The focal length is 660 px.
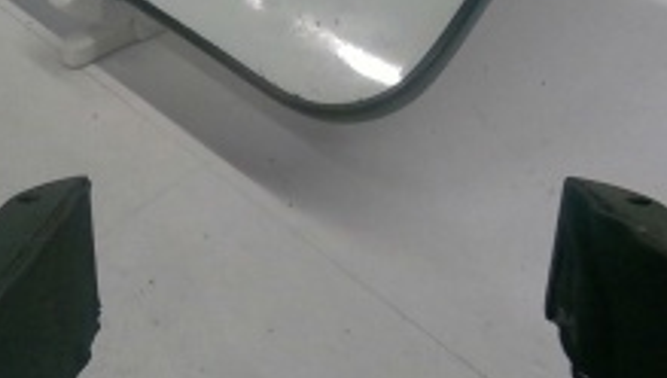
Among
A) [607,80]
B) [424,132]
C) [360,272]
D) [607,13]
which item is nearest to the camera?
[360,272]

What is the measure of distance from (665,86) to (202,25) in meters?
0.179

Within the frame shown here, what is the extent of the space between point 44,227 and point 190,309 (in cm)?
9.1

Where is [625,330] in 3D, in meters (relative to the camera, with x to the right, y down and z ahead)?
(0.036, 0.018, 0.086)

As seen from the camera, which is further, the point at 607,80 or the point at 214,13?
the point at 607,80

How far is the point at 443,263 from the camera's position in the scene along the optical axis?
0.190 m

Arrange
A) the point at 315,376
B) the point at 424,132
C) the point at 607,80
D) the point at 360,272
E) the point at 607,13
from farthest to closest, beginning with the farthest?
the point at 607,13
the point at 607,80
the point at 424,132
the point at 360,272
the point at 315,376

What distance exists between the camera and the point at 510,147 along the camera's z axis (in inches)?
8.93

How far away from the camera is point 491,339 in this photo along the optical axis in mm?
176

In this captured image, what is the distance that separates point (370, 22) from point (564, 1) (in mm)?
153

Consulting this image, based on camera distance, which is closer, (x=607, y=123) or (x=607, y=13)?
(x=607, y=123)

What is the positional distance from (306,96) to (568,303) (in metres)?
0.099

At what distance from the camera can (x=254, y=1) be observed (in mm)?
187

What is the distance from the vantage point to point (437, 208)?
20.4 cm

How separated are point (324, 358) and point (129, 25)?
0.135 meters

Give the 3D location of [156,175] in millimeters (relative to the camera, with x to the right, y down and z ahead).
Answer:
(-53, -4, 195)

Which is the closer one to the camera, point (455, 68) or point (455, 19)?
point (455, 19)

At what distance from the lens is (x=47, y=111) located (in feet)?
0.673

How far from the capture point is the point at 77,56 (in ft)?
0.712

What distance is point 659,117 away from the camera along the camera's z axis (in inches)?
9.87

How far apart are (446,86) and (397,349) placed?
110 mm

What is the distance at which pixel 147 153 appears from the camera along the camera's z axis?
7.88 inches

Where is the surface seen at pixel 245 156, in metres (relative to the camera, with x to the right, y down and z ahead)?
(-0.028, -0.010, 0.205)
